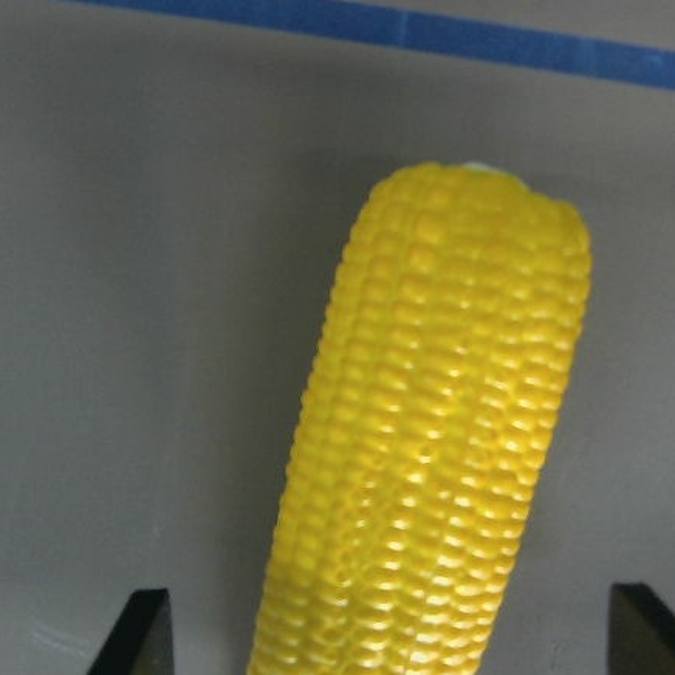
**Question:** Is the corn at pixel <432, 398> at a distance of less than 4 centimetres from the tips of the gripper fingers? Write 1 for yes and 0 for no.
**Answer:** 0

